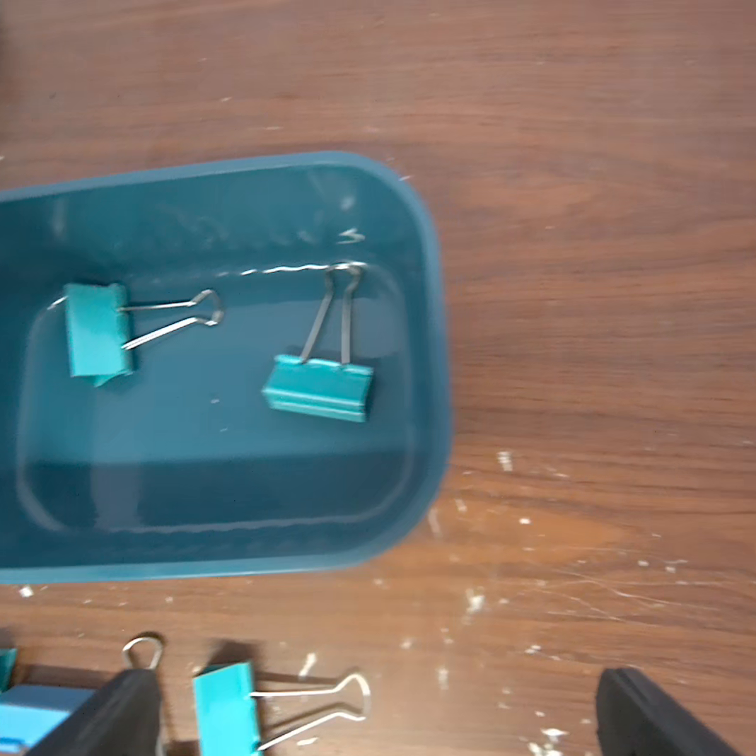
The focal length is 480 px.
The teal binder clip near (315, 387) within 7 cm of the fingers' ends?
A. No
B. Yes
A
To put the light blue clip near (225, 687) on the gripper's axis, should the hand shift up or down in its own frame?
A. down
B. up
A
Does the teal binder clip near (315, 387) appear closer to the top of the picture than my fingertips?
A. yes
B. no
A
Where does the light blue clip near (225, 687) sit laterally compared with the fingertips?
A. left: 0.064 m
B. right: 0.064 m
A
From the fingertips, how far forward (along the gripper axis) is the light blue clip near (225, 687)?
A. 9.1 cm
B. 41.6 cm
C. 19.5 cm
A
